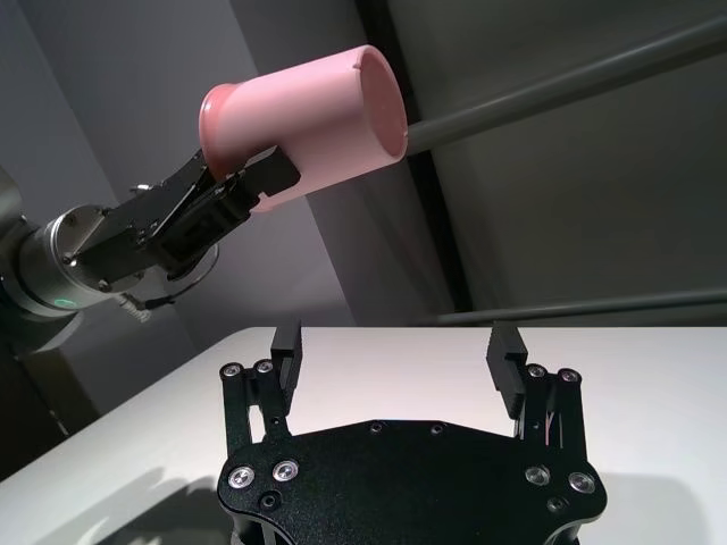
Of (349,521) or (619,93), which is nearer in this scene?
(349,521)

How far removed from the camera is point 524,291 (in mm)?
977

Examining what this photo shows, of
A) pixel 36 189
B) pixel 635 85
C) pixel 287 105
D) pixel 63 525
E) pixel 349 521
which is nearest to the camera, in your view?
pixel 349 521

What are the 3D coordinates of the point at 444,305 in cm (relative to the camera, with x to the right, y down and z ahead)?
(18.7, 6.8, 106.9)

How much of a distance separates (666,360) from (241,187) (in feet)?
1.205

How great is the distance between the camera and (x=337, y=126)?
0.194 m

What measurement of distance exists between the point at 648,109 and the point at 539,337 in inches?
20.13

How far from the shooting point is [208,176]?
23.0 centimetres

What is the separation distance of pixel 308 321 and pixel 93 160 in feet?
1.952

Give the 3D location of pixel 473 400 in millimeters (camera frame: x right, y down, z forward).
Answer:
(99, 114, 414)

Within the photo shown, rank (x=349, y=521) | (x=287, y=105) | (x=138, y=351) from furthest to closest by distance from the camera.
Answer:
(x=138, y=351) > (x=287, y=105) > (x=349, y=521)

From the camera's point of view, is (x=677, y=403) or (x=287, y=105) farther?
(x=677, y=403)

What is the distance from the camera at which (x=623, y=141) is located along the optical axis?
2.512 feet

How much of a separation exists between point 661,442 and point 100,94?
1024mm

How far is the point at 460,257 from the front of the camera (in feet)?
3.434

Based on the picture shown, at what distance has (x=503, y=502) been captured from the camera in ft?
0.335

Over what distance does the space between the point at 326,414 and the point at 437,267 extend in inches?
25.53

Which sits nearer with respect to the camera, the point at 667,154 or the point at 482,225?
the point at 667,154

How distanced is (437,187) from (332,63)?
84.4 cm

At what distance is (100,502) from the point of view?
46.8cm

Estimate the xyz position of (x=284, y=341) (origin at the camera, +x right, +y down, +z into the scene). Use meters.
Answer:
(-0.029, 0.023, 0.160)

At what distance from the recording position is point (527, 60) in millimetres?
797

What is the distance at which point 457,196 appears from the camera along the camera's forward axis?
97.2cm
